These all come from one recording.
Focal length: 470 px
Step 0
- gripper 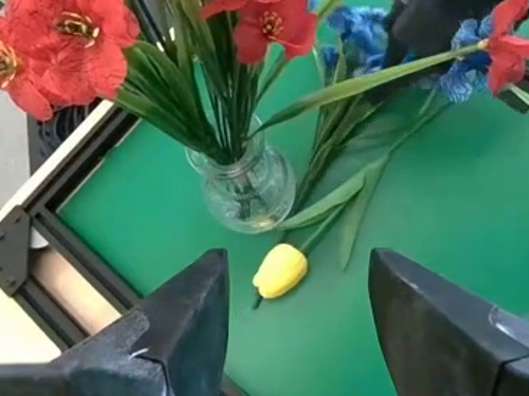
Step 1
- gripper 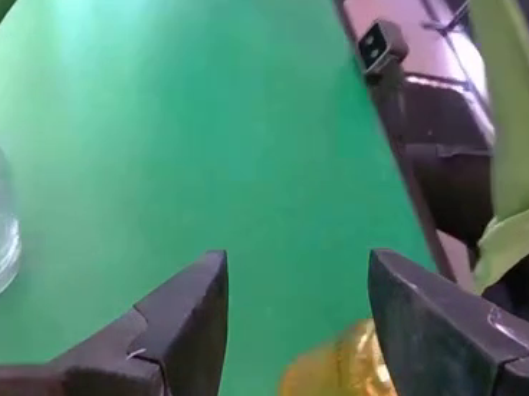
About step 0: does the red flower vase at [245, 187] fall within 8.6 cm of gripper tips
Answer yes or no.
no
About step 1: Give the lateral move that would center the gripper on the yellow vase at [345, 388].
right: 3.5 cm
